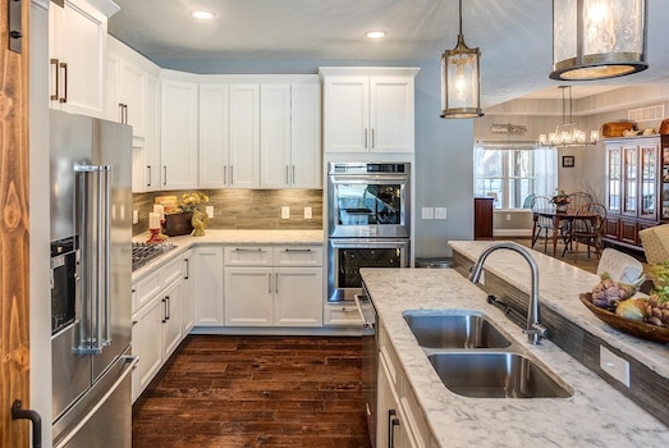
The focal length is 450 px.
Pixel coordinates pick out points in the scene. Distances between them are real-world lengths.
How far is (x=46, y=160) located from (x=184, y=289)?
2.94 meters

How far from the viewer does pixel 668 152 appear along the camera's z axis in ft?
25.0

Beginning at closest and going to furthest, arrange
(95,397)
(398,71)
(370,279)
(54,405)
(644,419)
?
(644,419) < (54,405) < (95,397) < (370,279) < (398,71)

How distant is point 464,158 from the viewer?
15.3 ft

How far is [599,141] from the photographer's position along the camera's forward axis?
9.76 m

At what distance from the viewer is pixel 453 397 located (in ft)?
4.44

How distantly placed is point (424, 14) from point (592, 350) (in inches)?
103

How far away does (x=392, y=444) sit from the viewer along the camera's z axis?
1847 mm

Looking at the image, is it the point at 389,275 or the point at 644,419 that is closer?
the point at 644,419

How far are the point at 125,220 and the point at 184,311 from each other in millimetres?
1807

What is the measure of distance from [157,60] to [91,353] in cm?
342

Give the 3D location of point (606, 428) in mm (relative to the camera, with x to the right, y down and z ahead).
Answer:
(691, 517, 1217)

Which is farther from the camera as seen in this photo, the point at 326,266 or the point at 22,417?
the point at 326,266

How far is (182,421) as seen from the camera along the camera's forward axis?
9.23 ft

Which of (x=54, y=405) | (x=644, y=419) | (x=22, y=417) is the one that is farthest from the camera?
(x=54, y=405)

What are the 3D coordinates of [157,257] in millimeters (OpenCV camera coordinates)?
(-1279, 243, 3240)

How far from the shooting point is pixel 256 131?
4346 mm

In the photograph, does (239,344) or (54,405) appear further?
(239,344)

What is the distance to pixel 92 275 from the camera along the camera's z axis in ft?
6.32

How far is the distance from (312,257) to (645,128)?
24.9 feet

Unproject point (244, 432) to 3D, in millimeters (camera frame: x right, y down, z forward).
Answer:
(-536, 1232, 2733)

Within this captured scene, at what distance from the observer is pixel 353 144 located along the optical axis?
4131 millimetres

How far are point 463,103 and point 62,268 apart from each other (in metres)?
2.16
